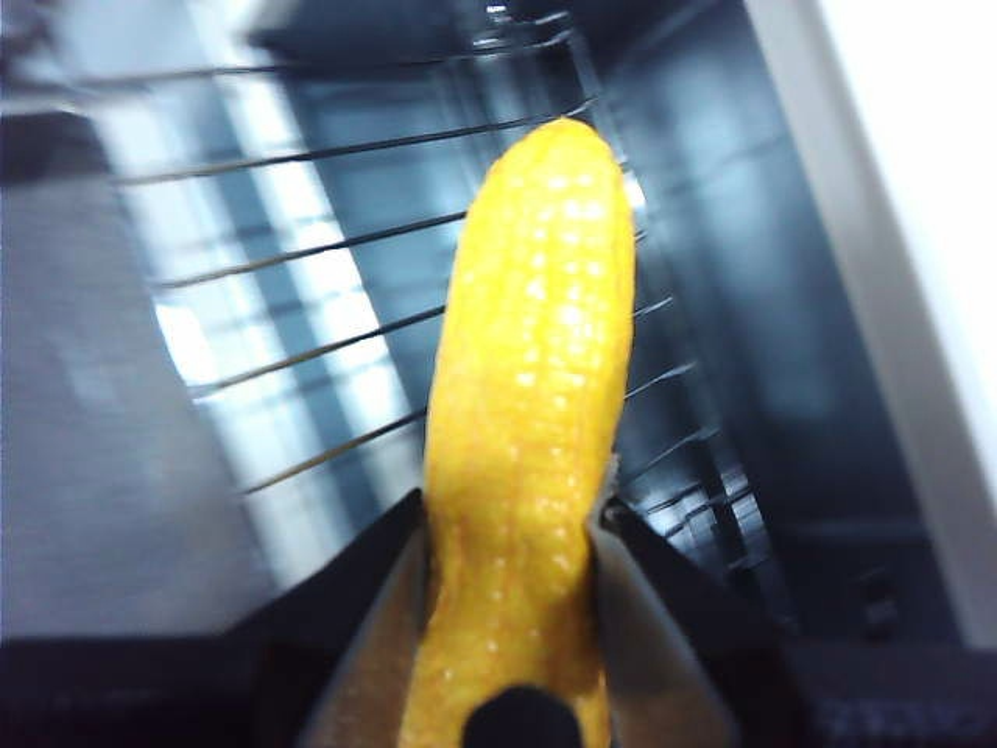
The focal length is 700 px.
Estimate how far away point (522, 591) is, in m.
0.110
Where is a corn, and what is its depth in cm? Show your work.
Location: (538, 328)
Endpoints: (426, 429), (611, 440)
Apparent size = sqrt((611 - 426)^2 + (440 - 429)^2) = 185 px
Actual size ≈ 3.2 cm
Distance = focal length * actual size / apparent size = 700 * 3.2 / 185 = 12.1 cm
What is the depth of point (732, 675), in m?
0.070
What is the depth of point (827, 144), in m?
0.177
